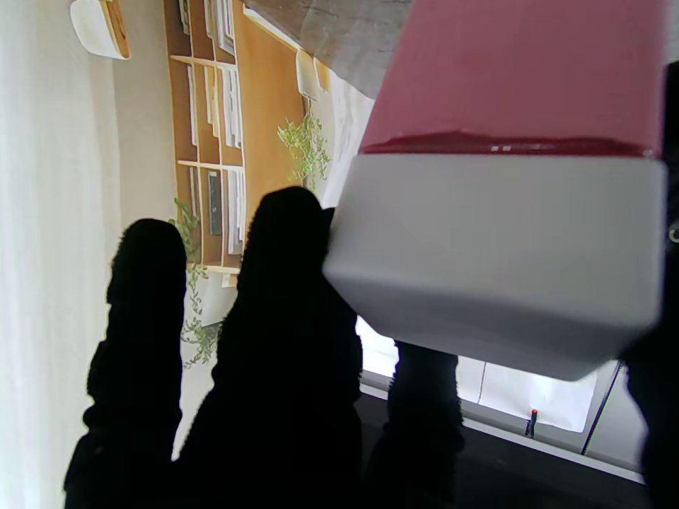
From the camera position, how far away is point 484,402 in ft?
5.857

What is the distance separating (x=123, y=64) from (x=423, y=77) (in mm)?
372

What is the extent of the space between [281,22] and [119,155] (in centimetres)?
34.4

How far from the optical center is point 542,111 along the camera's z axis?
7.3 centimetres

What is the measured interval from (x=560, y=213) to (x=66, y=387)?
0.369 metres

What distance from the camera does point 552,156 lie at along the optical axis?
0.227ft

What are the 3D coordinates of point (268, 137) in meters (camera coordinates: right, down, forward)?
(-0.102, -0.167, 0.545)

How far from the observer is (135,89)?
0.358m

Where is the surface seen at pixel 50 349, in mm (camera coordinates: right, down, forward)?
(-231, 76, 287)

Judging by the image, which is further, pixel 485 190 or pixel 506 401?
pixel 506 401

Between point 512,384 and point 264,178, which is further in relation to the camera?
point 512,384

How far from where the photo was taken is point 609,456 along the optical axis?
330.5 centimetres

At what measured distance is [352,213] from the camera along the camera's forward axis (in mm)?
78

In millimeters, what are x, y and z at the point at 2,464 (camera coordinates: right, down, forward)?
(-249, 155, 259)

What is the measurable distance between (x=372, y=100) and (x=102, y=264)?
74.5 centimetres

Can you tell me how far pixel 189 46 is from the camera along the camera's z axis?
418 millimetres

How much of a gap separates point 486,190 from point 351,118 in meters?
0.792

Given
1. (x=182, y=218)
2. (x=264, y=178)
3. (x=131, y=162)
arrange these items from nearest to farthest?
(x=131, y=162) < (x=182, y=218) < (x=264, y=178)

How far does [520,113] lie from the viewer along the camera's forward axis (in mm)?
74

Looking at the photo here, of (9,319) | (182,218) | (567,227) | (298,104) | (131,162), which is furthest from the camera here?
(298,104)

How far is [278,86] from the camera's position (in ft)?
1.883

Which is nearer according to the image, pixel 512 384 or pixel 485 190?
pixel 485 190

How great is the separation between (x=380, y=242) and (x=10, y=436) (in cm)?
34.5
